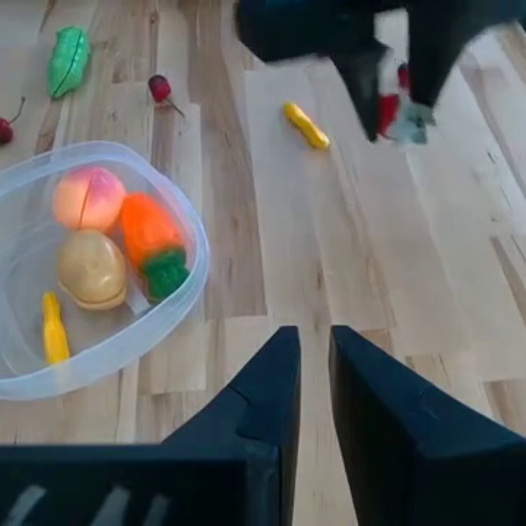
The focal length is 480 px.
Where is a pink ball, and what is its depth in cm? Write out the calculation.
Pixel: (88, 196)
Edge pixels: (53, 194), (121, 201)
Size in pixels = √((121 − 53)² + (201 − 194)²) = 68 px
True size ≈ 4.6 cm
Depth = focal length × true size / size in pixels = 480 × 4.6 / 68 = 32.5 cm
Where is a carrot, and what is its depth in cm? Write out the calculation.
Pixel: (154, 241)
Edge pixels: (127, 255), (178, 230)
Size in pixels = √((178 − 127)² + (255 − 230)²) = 57 px
True size ≈ 3.8 cm
Depth = focal length × true size / size in pixels = 480 × 3.8 / 57 = 32.0 cm
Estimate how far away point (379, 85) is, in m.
0.285
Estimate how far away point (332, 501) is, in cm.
27.1
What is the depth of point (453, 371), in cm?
31.3
